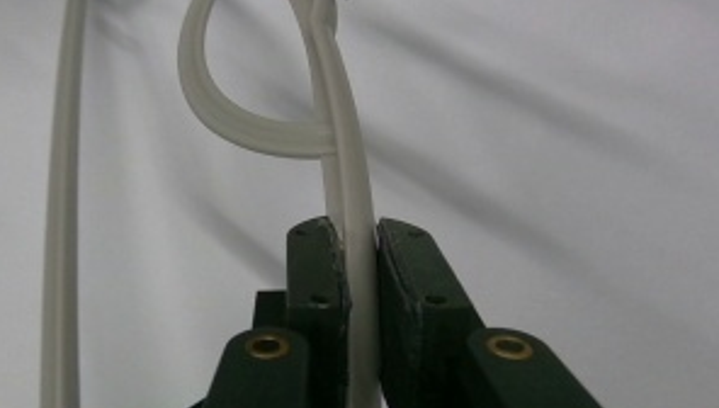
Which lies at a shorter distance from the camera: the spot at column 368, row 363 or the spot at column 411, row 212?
The spot at column 368, row 363 sits closer.

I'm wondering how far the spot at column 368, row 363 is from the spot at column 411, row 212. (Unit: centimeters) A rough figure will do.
About 11 cm apart.

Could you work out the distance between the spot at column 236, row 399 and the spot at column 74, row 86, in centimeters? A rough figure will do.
The distance is about 23 cm.

